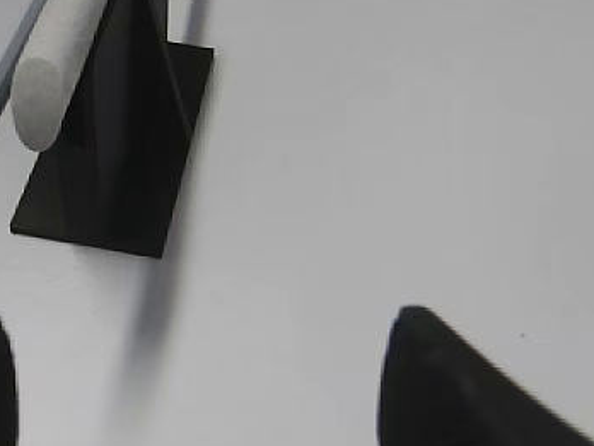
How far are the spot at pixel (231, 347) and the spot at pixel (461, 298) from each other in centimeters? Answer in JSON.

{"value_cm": 11.8}

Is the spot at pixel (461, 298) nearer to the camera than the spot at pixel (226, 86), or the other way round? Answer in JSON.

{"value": "spot at pixel (461, 298)"}

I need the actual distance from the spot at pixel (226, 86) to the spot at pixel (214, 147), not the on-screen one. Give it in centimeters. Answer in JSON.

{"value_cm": 4.9}

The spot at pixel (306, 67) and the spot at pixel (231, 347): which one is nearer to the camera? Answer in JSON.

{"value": "spot at pixel (231, 347)"}

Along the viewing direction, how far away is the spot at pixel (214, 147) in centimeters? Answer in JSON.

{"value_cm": 46.1}

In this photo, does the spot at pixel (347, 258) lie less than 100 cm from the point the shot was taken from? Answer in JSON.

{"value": true}

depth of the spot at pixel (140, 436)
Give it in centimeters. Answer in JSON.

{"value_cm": 35.8}

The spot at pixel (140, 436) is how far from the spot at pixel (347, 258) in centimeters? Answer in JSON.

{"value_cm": 13.8}

